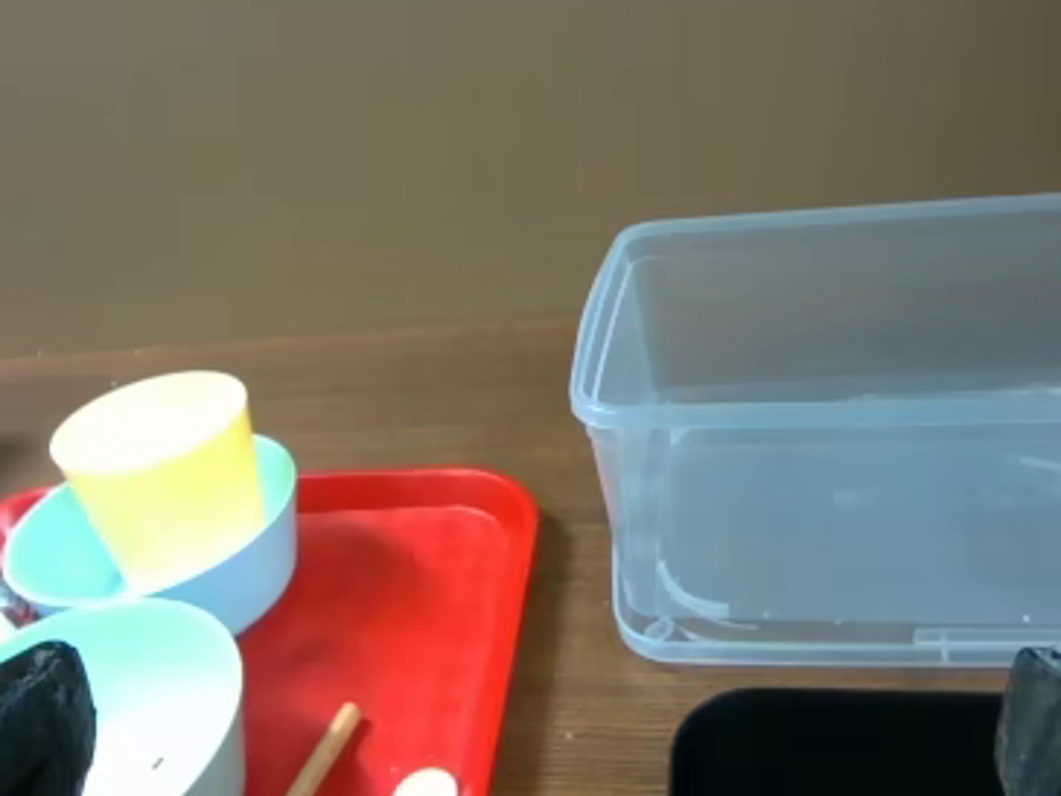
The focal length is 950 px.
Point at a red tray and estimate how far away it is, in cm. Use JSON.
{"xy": [389, 634], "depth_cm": 37.3}
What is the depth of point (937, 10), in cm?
52.2
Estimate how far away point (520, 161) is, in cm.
59.3
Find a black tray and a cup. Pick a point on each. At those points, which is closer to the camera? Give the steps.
Black tray: pixel (829, 779), depth ≈ 27.2 cm
Cup: pixel (155, 447), depth ≈ 35.3 cm
Depths: 27.2 < 35.3
Closer: black tray
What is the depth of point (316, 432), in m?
0.535
